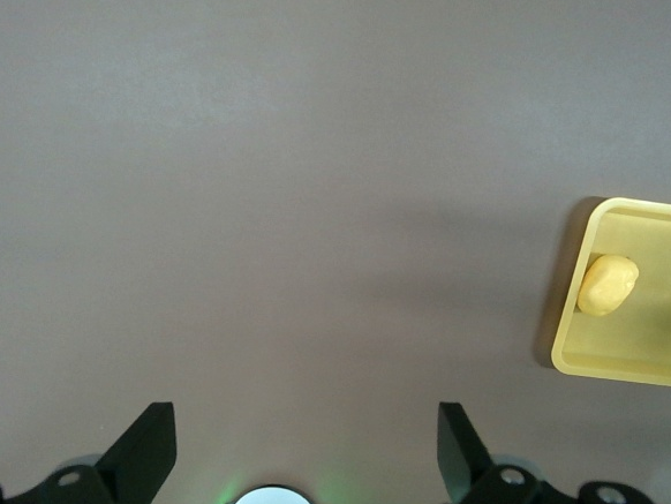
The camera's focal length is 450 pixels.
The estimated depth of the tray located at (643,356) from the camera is 0.67 meters.
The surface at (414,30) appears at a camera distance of 0.56 meters.
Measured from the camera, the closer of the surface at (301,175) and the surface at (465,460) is the surface at (465,460).
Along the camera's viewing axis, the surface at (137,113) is 0.58 meters out.
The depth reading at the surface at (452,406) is 0.14 meters.
